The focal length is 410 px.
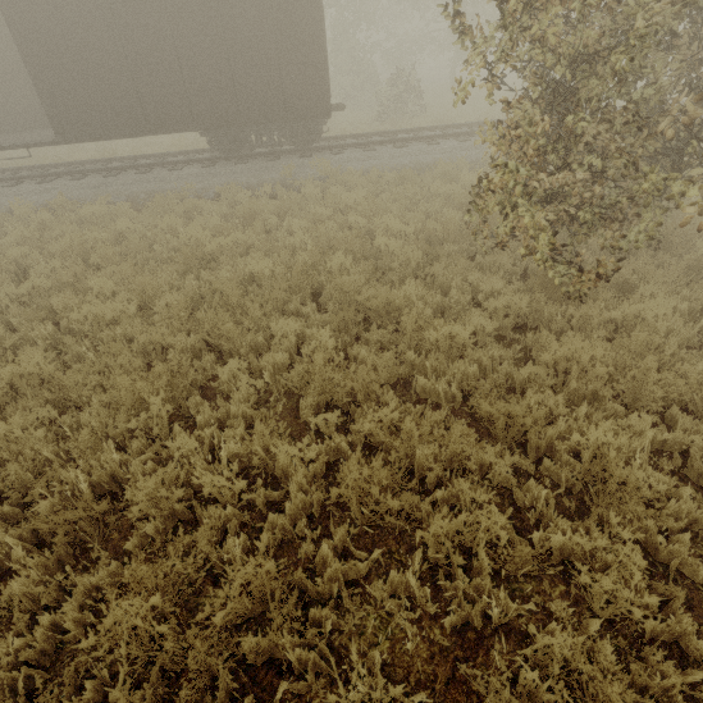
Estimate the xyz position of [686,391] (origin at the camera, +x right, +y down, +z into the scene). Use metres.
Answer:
(3.52, 0.40, 4.39)

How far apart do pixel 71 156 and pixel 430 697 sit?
22.3 metres

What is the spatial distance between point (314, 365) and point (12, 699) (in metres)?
3.39

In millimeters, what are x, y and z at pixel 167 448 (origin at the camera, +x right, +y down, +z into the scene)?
(-2051, 1069, 4584)

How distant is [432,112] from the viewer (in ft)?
65.6

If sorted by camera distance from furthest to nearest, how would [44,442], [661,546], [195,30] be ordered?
1. [195,30]
2. [44,442]
3. [661,546]

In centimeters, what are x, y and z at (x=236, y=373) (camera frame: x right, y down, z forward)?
(-148, 27, 526)

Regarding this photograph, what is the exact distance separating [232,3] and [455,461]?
40.0ft

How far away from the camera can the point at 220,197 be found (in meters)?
10.8

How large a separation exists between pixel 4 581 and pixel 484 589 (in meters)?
4.03

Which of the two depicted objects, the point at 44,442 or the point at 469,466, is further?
the point at 44,442

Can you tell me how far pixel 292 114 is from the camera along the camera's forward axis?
11548 mm

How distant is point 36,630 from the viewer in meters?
3.31

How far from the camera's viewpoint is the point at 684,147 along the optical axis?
17.7ft

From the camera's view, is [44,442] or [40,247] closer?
[44,442]

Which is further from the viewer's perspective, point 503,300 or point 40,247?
point 40,247

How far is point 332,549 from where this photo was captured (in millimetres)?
3525

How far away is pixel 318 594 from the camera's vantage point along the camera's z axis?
328 centimetres

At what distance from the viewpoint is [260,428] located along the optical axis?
4.15 meters

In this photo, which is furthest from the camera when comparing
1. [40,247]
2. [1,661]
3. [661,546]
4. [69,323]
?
[40,247]

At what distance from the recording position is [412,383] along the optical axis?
16.5ft

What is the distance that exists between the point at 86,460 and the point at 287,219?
260 inches

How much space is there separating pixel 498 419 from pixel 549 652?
191 cm
